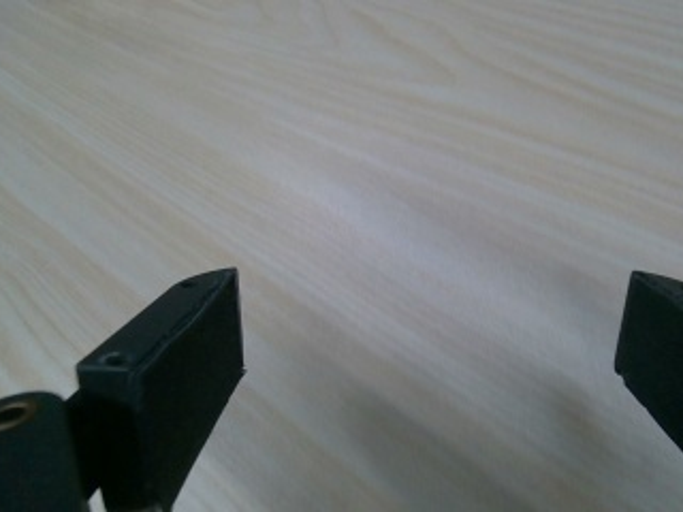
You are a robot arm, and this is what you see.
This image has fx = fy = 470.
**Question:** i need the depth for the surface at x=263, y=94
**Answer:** Along the camera's viewing axis, the surface at x=263, y=94 is 196 millimeters out.

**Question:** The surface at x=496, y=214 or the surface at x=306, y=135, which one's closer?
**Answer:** Checking the surface at x=306, y=135 against the surface at x=496, y=214, the one with less depth is the surface at x=496, y=214.

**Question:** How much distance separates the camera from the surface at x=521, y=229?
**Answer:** Looking through the camera, the surface at x=521, y=229 is about 142 millimeters away.

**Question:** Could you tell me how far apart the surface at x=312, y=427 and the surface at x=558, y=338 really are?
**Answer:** A string stretched from the surface at x=312, y=427 to the surface at x=558, y=338 would measure 72 millimeters.

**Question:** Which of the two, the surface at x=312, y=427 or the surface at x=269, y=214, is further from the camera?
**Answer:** Depth comparison of the surface at x=312, y=427 and the surface at x=269, y=214: the farther is the surface at x=269, y=214.

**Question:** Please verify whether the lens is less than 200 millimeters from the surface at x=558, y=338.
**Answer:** Yes

